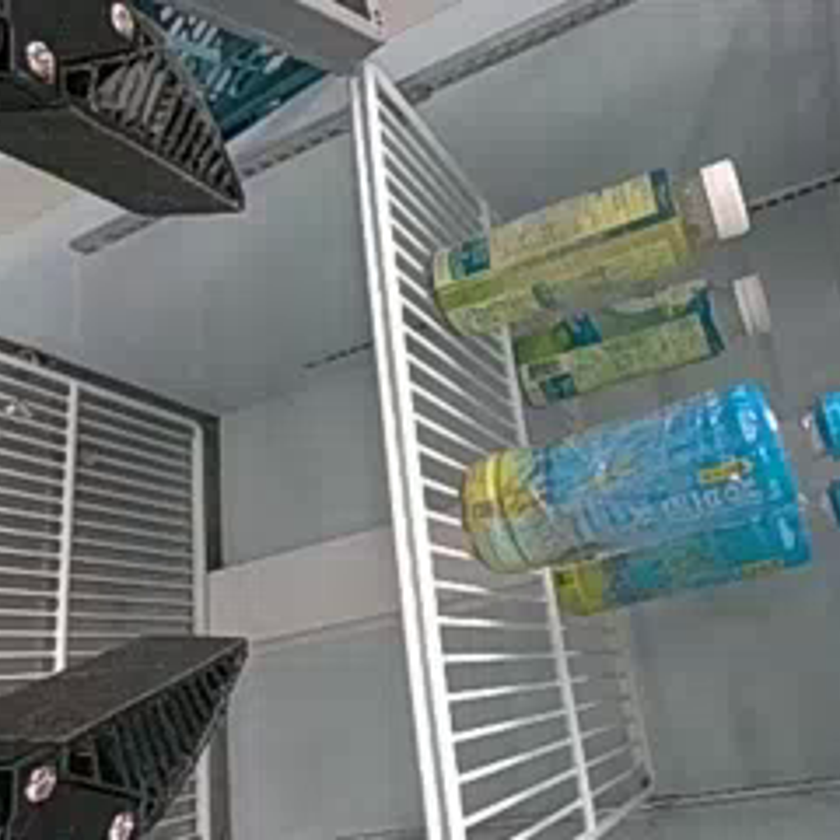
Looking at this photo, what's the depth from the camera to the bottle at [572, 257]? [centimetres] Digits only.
41.7

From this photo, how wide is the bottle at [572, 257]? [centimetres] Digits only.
5.8

